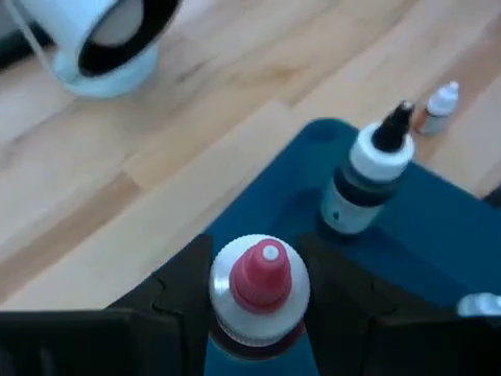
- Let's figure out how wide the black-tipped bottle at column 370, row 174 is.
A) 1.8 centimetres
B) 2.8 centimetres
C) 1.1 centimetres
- B)
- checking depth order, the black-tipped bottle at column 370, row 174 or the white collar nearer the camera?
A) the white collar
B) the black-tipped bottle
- A)
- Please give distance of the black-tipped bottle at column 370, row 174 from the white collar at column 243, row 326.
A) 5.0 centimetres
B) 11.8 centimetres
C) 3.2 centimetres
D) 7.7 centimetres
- B)
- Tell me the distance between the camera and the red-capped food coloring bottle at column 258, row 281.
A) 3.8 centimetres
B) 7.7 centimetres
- B)
